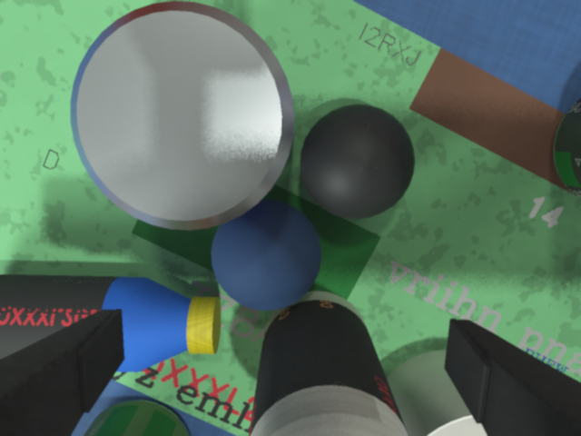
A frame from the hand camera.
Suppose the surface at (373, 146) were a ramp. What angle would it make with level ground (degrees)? 21
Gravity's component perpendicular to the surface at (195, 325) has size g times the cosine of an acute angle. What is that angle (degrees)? 22
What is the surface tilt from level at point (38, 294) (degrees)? 55
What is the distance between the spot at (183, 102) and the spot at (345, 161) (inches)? 3
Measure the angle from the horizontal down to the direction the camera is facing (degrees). 80
